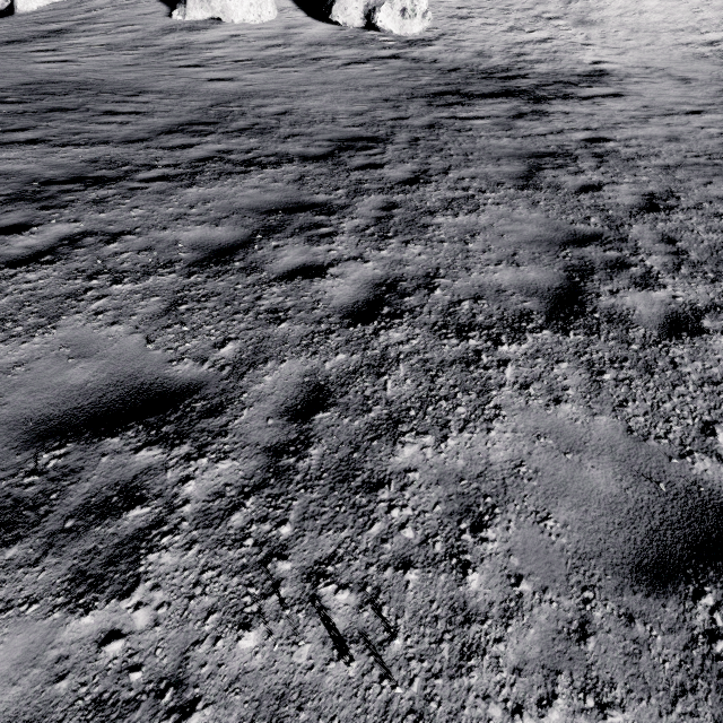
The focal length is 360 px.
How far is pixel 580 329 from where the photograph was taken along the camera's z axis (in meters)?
3.69

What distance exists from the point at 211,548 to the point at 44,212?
5.83 m

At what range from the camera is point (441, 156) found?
780 cm

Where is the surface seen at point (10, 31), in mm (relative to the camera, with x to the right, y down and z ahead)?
(-19315, -18196, 19906)

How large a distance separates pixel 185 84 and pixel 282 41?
8.75m

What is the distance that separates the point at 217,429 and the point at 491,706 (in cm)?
224

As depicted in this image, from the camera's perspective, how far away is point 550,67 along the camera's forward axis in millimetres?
16547

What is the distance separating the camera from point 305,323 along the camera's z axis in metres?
3.60

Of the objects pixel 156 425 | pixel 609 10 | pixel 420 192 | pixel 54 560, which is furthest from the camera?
pixel 609 10

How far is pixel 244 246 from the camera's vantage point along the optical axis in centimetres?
470

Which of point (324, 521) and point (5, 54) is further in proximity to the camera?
point (5, 54)

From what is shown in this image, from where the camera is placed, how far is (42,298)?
3.75 metres

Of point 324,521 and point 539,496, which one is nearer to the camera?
point 324,521

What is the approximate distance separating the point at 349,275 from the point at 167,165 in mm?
5137

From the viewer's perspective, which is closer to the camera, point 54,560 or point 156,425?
point 54,560

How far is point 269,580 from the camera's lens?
201cm

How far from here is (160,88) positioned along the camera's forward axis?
1177 cm

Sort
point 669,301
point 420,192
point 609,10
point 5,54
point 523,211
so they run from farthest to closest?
1. point 609,10
2. point 5,54
3. point 420,192
4. point 523,211
5. point 669,301

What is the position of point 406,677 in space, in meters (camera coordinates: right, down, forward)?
(0.22, 1.52, 1.74)

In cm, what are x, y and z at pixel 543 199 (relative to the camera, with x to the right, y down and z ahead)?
(316, -281, 627)

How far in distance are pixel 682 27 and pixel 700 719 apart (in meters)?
37.5

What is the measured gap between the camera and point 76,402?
281 cm

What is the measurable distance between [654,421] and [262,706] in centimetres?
324
